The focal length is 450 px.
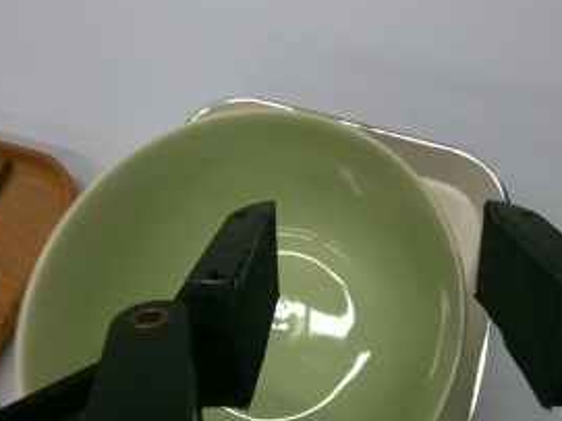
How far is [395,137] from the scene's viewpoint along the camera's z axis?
0.632 ft

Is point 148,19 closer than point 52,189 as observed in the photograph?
No

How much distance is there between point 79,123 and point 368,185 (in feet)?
0.56

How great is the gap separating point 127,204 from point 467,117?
0.16m

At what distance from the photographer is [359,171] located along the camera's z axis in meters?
0.14

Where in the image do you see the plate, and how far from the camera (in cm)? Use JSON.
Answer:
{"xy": [453, 171], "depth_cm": 19.0}

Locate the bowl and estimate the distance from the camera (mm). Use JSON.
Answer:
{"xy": [336, 229], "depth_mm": 167}

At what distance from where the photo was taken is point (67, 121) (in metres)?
0.25

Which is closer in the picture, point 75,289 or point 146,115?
point 75,289

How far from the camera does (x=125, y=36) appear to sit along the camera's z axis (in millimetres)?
272

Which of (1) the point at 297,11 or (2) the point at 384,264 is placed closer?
(2) the point at 384,264

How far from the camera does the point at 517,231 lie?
80 millimetres

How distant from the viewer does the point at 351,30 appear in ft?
0.81

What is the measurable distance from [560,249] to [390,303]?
0.281ft

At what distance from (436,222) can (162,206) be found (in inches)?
3.65

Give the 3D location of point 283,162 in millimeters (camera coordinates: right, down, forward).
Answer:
(1, -17, 158)

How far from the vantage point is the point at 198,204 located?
6.64 inches

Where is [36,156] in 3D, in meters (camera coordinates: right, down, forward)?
(-0.112, -0.025, 0.225)

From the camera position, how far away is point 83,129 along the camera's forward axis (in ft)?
0.81
